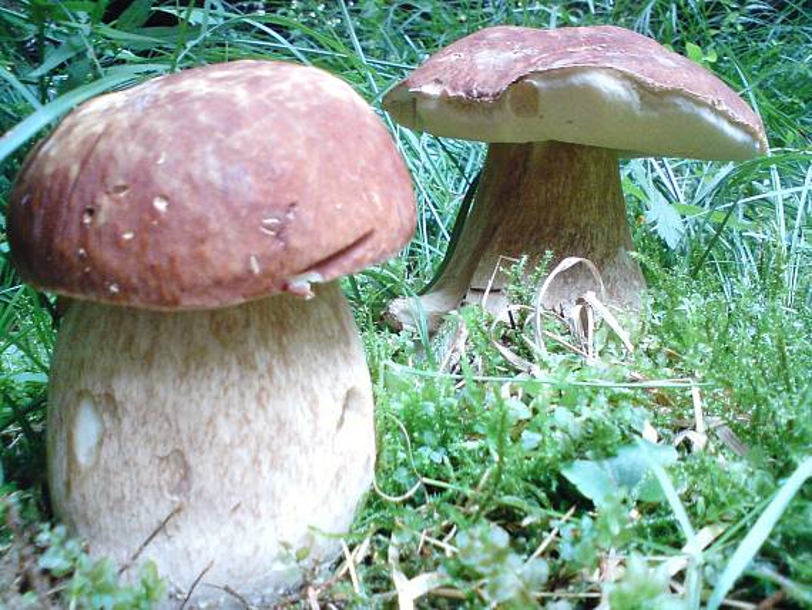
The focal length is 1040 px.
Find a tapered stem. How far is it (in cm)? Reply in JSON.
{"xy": [211, 438], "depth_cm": 25.3}
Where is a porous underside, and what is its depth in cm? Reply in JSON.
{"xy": [576, 96], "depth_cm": 33.4}
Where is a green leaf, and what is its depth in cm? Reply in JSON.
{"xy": [620, 472], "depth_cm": 26.8}
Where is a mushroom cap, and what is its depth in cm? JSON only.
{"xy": [211, 190], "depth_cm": 22.9}
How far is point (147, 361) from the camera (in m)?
0.253
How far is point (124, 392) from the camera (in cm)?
25.3
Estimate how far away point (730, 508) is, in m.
0.248
